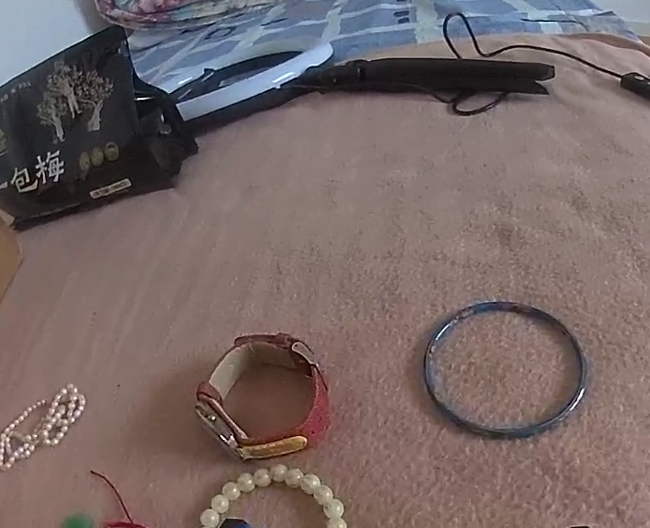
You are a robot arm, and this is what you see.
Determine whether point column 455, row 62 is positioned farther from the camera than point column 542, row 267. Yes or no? Yes.
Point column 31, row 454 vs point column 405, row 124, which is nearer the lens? Point column 31, row 454.
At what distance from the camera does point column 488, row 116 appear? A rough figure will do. 381 mm.
